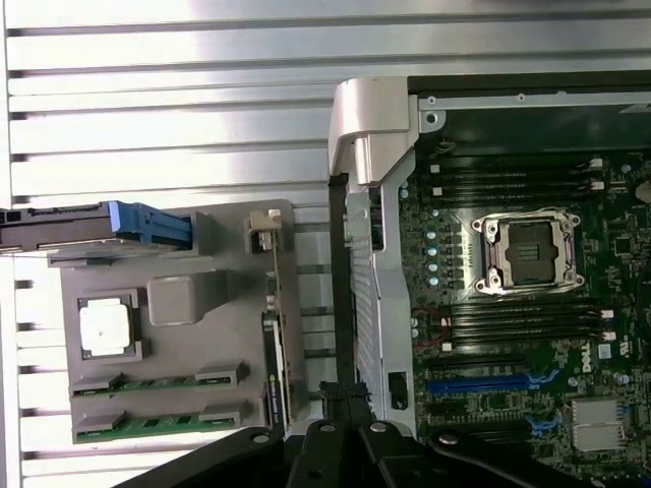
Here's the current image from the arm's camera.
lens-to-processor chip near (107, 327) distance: 0.353 m
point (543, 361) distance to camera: 0.365 m
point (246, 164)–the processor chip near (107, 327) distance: 0.194 m
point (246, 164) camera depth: 0.381 m
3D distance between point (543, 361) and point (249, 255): 0.288 m
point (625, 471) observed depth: 0.366 m
